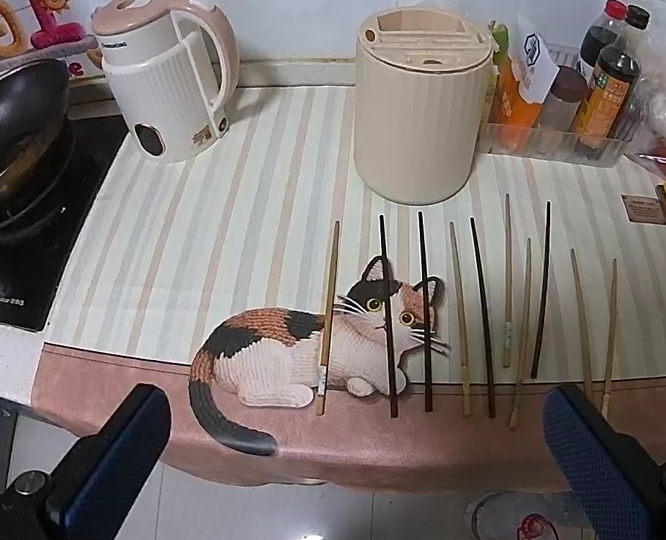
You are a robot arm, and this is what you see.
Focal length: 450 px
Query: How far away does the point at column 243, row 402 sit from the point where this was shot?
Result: Roughly 42.7 cm from the viewpoint.
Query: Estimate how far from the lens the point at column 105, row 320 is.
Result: Depth: 47.9 cm.
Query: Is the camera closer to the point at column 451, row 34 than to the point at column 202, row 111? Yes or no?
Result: yes
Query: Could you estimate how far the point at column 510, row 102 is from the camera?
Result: It's about 51.7 cm away.
